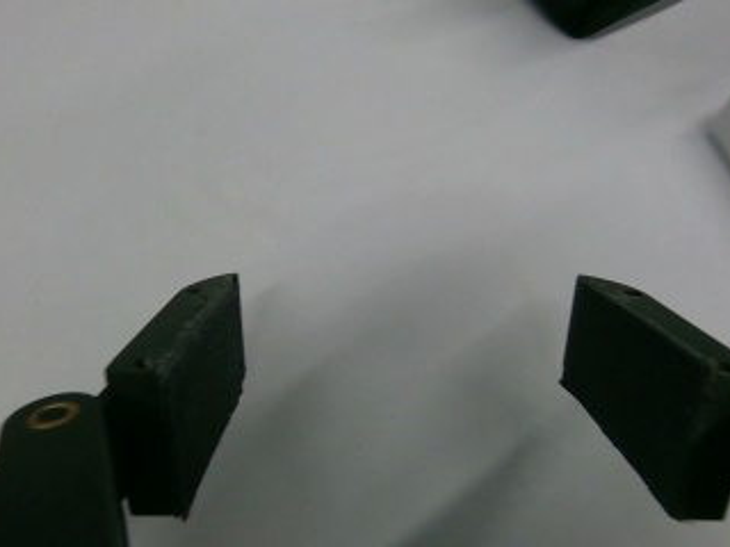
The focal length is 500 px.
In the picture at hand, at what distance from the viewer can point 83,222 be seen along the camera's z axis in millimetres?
144

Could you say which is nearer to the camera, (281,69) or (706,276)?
(706,276)

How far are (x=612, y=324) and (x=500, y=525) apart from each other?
0.052m

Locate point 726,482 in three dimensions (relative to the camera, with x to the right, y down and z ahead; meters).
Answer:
(0.050, 0.029, 0.068)

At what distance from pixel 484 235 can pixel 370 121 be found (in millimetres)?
54

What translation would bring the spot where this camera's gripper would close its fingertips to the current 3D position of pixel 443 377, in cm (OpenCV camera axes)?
(1.0, 1.8, 0.7)

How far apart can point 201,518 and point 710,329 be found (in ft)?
0.427

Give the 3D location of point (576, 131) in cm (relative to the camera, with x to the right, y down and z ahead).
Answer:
(6.7, -4.5, 15.7)

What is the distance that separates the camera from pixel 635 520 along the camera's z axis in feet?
0.344

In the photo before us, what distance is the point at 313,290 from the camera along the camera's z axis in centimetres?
13.2

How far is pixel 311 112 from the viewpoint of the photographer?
0.534 feet

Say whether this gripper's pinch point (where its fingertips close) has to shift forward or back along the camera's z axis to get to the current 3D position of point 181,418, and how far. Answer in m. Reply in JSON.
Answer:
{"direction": "back", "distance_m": 0.045}

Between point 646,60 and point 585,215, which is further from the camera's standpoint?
point 646,60

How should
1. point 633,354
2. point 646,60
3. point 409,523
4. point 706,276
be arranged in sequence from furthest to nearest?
point 646,60, point 706,276, point 409,523, point 633,354

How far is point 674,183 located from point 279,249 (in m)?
0.118

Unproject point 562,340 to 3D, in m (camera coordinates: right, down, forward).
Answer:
(0.050, 0.017, 0.124)

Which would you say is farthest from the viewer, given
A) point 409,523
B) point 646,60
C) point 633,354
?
point 646,60

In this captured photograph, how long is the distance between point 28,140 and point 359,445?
0.143 m

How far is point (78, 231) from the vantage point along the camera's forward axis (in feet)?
0.466

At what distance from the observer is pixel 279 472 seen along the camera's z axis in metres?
0.111

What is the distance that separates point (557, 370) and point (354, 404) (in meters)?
0.050

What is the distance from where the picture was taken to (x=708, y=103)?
162 mm

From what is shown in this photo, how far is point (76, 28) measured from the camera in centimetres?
18.5

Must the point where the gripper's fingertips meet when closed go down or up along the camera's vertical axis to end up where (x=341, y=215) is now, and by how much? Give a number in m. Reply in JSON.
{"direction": "up", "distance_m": 0.024}

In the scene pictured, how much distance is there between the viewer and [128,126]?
161 millimetres

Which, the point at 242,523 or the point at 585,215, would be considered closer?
the point at 242,523

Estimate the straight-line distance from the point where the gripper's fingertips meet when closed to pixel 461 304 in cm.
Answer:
2.3
